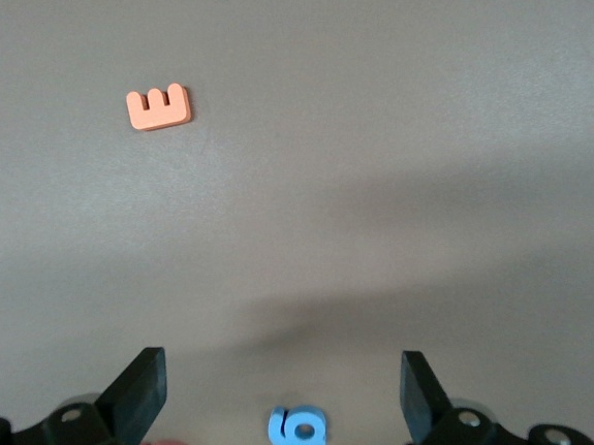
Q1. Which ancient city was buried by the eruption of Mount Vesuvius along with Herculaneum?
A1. Pompeii

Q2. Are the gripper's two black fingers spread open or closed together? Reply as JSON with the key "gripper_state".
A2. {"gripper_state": "open"}

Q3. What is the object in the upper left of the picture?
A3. It is an orange piece shaped like a letter E lying on its side.

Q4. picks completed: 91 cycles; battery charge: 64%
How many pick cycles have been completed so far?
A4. 91 pick cycles have been completed.

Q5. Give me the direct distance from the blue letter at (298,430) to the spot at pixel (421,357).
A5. about 12.6 centimetres

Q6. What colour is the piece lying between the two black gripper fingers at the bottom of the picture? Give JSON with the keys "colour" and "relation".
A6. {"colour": "blue", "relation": "between the two black gripper fingers"}

